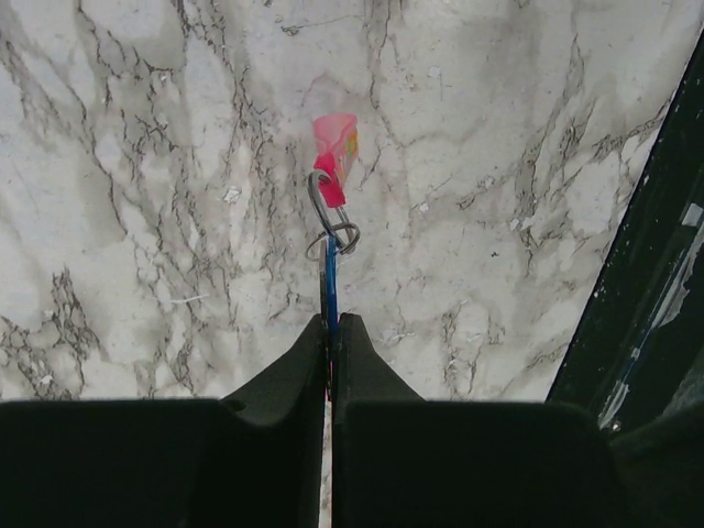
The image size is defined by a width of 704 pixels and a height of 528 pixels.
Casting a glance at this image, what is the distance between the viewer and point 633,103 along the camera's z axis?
27.6 centimetres

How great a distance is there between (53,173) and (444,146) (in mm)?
233

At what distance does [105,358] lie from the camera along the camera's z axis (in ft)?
0.99

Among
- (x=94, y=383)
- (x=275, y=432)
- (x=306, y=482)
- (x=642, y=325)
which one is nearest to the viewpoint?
(x=275, y=432)

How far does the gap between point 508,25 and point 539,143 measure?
7.4 cm

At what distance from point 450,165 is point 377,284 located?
0.309 ft

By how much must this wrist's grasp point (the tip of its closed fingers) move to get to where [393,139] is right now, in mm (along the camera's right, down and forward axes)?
(30, -99, 116)

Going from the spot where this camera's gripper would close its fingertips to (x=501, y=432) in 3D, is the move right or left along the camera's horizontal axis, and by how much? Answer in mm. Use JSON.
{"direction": "right", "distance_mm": 18}

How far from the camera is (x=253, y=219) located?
0.899 ft

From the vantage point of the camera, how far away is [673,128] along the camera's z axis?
0.29 m

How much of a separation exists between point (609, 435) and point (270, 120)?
407 mm

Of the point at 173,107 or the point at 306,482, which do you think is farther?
the point at 173,107

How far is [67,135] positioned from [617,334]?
1.382 feet

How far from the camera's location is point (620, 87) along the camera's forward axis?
27.1cm

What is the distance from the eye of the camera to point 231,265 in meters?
0.28

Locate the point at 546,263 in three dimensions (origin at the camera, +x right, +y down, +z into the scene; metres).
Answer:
(0.141, -0.005, 0.319)

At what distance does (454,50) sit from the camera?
248 millimetres

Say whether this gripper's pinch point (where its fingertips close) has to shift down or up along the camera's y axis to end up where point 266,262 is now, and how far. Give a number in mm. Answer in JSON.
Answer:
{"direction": "up", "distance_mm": 23}

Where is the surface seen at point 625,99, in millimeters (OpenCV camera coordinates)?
(173, -110, 274)

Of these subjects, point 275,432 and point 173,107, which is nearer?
point 275,432

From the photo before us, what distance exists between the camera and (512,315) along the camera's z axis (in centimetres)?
33.5

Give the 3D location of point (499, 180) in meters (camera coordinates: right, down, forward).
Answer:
(0.096, -0.059, 0.286)

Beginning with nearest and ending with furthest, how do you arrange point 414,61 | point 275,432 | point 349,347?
point 275,432
point 349,347
point 414,61

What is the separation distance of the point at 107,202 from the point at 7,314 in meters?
0.11

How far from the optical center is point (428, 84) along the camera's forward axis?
25.4 centimetres

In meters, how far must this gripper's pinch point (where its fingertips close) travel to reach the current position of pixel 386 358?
0.20

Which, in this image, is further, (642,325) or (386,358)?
(642,325)
